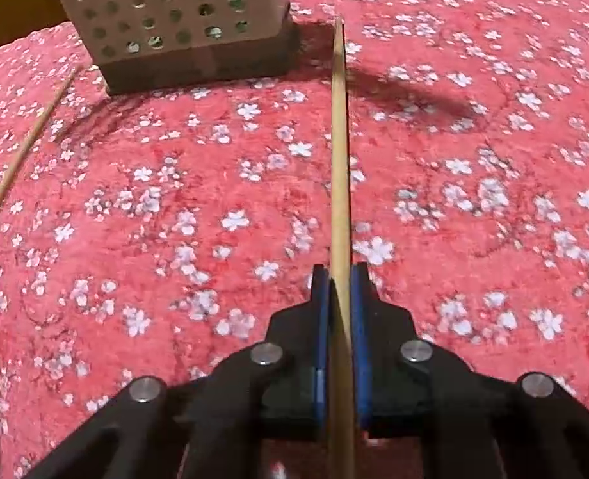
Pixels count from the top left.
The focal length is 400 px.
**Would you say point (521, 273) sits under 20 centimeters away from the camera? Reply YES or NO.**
YES

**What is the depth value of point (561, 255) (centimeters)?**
Approximately 12.1 centimeters.

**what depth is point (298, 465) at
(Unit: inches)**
4.2 inches, roughly.

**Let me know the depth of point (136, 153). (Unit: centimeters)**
Approximately 19.0 centimeters.

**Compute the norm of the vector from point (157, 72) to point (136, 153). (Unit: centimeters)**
roughly 5.9 centimeters

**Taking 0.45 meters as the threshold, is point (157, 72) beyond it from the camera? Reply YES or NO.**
NO

